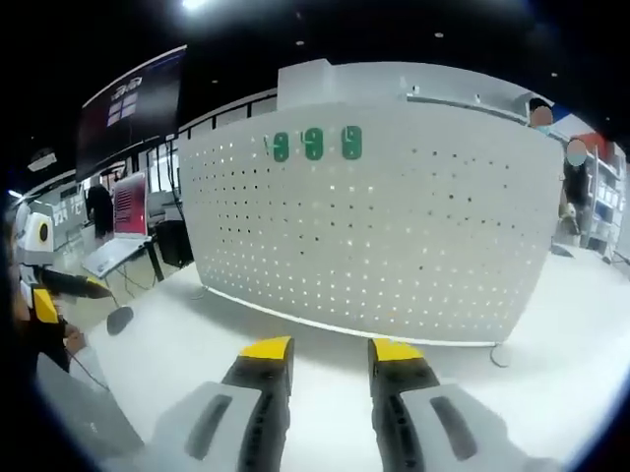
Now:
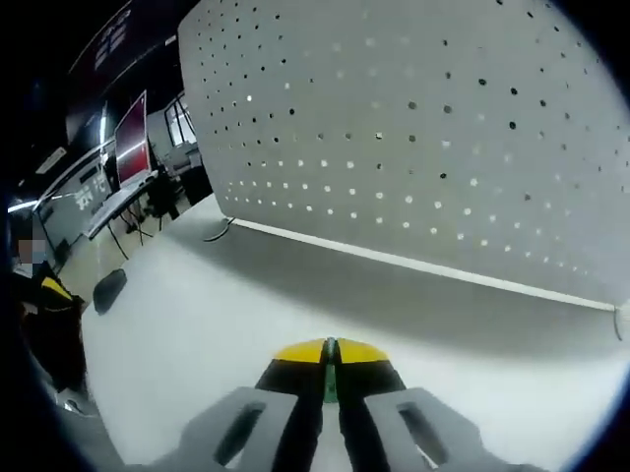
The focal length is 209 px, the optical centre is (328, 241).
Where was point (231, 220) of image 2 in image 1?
[207, 288]
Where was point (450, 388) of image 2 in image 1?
[307, 377]
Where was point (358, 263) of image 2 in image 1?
[275, 319]
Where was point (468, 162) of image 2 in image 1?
[314, 275]
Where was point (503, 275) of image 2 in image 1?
[353, 328]
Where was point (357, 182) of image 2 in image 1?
[270, 280]
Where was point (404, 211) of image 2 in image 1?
[291, 295]
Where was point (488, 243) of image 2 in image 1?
[335, 311]
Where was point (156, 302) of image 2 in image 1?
[161, 331]
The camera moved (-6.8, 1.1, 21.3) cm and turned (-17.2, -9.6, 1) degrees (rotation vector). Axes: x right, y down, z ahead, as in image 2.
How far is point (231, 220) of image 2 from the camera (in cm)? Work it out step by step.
Match in image 1: (207, 288)
Lens distortion: too large to triangulate
Estimated depth ≈ 32.7 cm
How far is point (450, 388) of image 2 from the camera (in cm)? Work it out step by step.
Match in image 1: (307, 377)
Lens distortion: too large to triangulate
Estimated depth ≈ 10.4 cm
